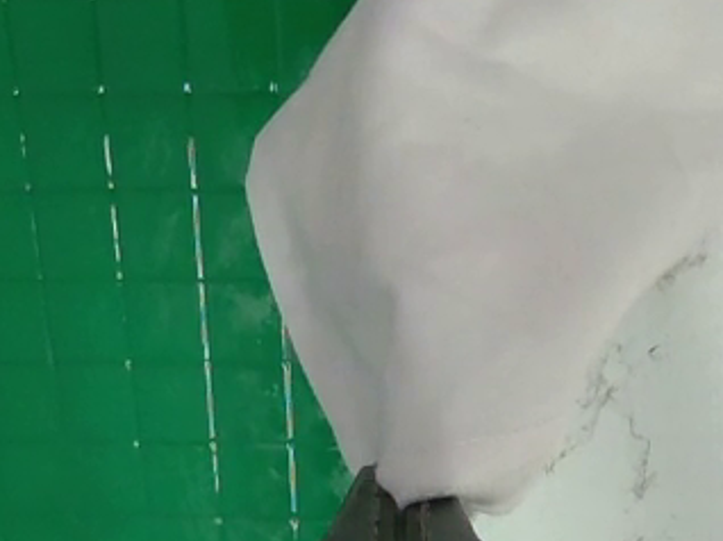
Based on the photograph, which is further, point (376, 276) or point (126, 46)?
point (126, 46)

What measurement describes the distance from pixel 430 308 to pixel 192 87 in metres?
0.14

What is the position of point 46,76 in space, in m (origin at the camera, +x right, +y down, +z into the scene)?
(-0.092, -0.056, 0.274)

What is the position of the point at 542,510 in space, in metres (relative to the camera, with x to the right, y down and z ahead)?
(0.060, 0.080, 0.287)

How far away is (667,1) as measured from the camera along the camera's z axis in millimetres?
192

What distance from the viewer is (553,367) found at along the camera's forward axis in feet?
0.54

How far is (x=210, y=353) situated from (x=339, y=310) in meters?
0.13

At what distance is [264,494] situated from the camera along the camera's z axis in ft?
0.96

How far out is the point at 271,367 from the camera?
284 millimetres

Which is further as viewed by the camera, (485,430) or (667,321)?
(667,321)

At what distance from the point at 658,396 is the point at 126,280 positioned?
6.74 inches

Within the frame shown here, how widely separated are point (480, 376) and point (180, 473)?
17.0 cm

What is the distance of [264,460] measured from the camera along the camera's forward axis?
0.29 meters

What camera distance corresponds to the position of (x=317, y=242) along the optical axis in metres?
0.17

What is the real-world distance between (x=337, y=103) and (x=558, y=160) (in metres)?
0.04

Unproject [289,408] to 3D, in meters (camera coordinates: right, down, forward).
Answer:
(-0.023, 0.045, 0.286)

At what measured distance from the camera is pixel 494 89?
17.2cm

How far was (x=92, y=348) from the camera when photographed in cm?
28.9

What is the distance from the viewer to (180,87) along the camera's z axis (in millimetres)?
271

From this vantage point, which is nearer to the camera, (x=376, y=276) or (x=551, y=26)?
(x=376, y=276)

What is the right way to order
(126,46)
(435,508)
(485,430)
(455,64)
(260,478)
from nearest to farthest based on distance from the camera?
(435,508) → (485,430) → (455,64) → (126,46) → (260,478)

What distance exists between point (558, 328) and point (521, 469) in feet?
0.10

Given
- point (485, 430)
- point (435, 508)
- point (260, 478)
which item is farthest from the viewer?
point (260, 478)
